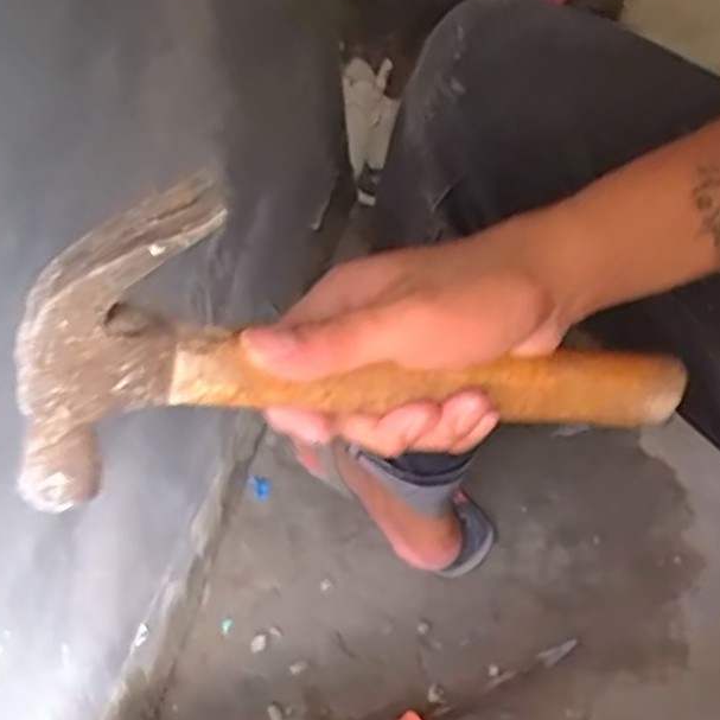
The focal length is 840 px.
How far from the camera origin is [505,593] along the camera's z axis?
0.739m

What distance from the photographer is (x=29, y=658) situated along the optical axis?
0.523 metres

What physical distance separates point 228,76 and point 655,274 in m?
0.575

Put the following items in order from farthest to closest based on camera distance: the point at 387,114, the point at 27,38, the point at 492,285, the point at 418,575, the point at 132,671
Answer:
the point at 387,114 > the point at 418,575 > the point at 132,671 > the point at 27,38 > the point at 492,285

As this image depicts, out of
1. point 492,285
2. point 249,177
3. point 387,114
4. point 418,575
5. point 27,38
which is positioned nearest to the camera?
point 492,285

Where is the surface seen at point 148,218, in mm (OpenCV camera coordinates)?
(-67, -44, 278)

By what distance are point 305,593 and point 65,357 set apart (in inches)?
20.57

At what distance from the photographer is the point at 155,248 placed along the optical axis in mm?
266

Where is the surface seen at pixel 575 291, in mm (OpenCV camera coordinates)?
(84, -26, 329)

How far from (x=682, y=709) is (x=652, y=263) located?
463mm

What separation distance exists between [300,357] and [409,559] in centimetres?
48.0

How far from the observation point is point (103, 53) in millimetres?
597

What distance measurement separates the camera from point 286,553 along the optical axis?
2.619ft

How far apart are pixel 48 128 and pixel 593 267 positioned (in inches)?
14.87

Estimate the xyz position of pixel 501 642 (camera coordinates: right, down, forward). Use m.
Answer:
(0.122, 0.245, 0.702)

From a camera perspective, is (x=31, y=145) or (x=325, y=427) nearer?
(x=325, y=427)

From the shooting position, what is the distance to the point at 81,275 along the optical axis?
0.267m

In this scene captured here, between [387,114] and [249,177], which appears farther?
[387,114]

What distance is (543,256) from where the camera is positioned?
1.044 feet

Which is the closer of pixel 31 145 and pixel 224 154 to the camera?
pixel 31 145

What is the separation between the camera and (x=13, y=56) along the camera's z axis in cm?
52.0

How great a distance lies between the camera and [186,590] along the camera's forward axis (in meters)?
0.735

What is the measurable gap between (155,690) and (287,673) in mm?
111
